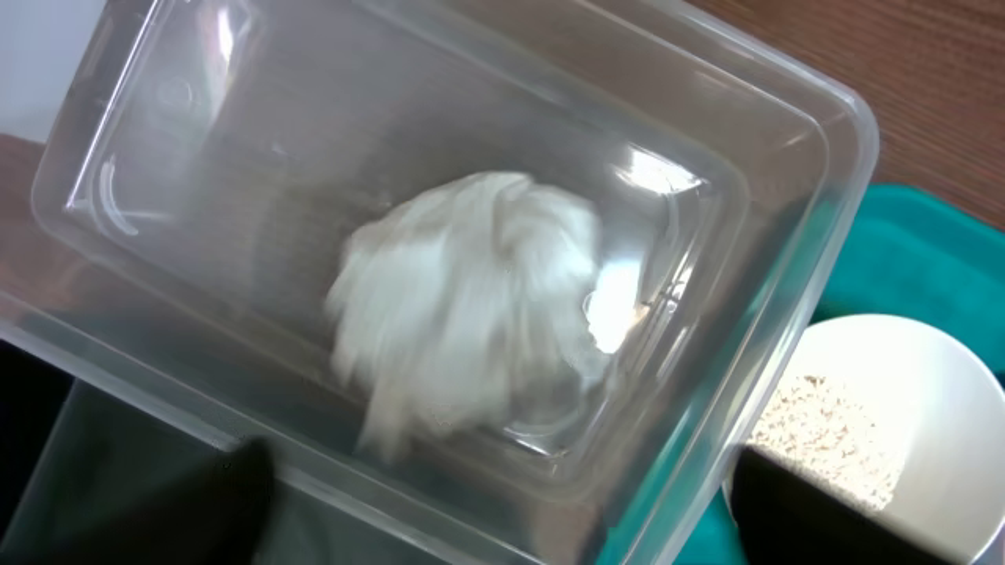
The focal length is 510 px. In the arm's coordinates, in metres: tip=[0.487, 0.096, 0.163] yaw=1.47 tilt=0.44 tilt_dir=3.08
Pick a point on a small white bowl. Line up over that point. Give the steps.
Small white bowl: pixel (927, 383)
Spot straight below the gripper: (506, 346)
Offset right in the picture ≈ 0.188 m
Offset up in the picture ≈ -0.010 m
Picture right, in the arm's axes = (cos(yaw), sin(yaw)) = (cos(1.47), sin(1.47)) = (0.101, 0.995)
Picture up, in the arm's axes = (-sin(yaw), cos(yaw)) = (-0.995, 0.101)
Move = offset right × picture right + offset up × picture up = 0.188 × (0.101, 0.995) + (-0.010) × (-0.995, 0.101) = (0.029, 0.186) m
New position = tip + move = (0.487, 0.096) + (0.029, 0.186) = (0.516, 0.282) m
Distance to move = √(0.029² + 0.186²) = 0.188 m
Already lined up (within 0.02 m)? 0.188 ≥ 0.02, so no
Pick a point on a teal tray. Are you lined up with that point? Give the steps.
Teal tray: pixel (919, 269)
Spot straight below the gripper: (506, 346)
Offset right in the picture ≈ 0.203 m
Offset up in the picture ≈ 0.042 m
Picture right, in the arm's axes = (cos(yaw), sin(yaw)) = (cos(1.47), sin(1.47)) = (0.101, 0.995)
Picture up, in the arm's axes = (-sin(yaw), cos(yaw)) = (-0.995, 0.101)
Move = offset right × picture right + offset up × picture up = 0.203 × (0.101, 0.995) + 0.042 × (-0.995, 0.101) = (-0.021, 0.206) m
New position = tip + move = (0.487, 0.096) + (-0.021, 0.206) = (0.466, 0.302) m
Distance to move = √((-0.021)² + 0.206²) = 0.207 m
Lined up (within 0.02 m)? 0.207 ≥ 0.02, so no
